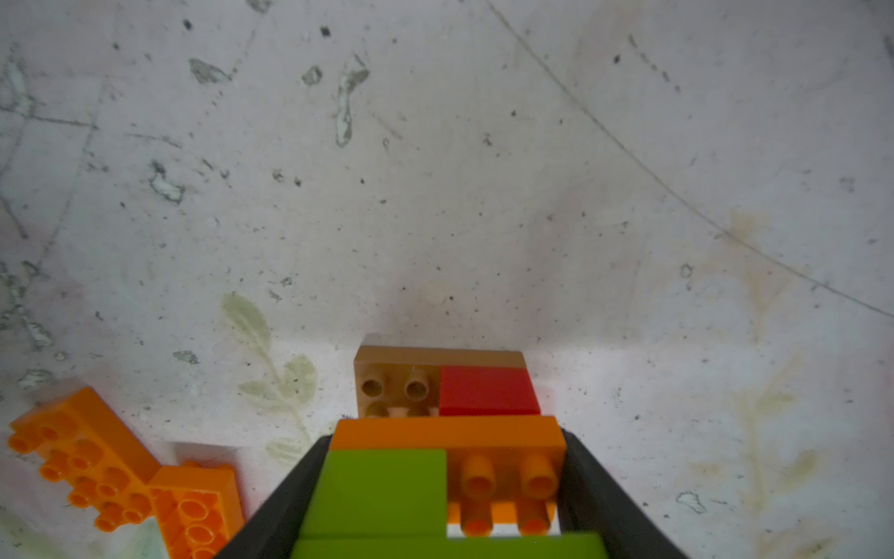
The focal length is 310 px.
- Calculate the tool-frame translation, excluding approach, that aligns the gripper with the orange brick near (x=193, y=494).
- The alignment correction needed for the orange brick near (x=193, y=494) in the gripper frame is 4.4 in to the left and 2.2 in down.
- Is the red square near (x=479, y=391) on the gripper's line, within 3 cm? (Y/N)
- Y.
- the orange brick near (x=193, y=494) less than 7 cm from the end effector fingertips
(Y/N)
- N.
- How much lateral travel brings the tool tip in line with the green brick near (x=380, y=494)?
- Taken left-right from the claw, the green brick near (x=380, y=494) is located 0.6 in to the left.
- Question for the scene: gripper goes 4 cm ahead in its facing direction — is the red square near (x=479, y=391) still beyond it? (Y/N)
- N.
